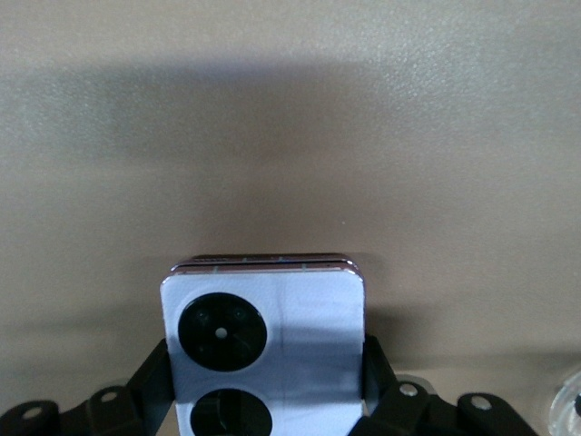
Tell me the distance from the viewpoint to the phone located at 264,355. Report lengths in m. The depth is 0.124 meters.
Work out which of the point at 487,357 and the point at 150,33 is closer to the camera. It looks like the point at 150,33 is nearer.
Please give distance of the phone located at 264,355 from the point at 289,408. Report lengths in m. I get 0.023 meters.
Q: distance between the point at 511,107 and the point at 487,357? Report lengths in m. It comes to 0.101 meters.
